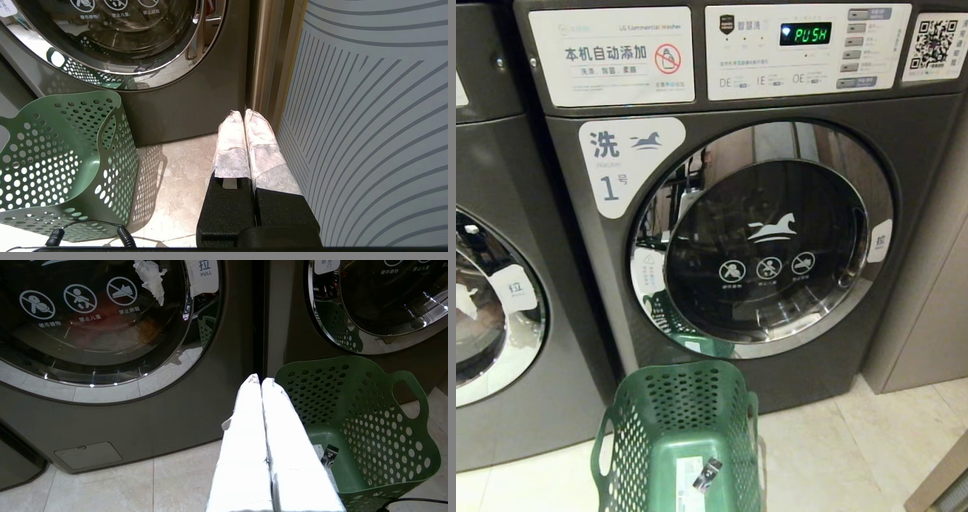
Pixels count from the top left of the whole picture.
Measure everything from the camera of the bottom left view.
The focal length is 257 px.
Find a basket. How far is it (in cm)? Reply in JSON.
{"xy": [378, 428], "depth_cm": 68.5}
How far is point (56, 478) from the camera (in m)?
0.847
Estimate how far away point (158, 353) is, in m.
0.617
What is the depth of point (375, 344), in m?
0.681
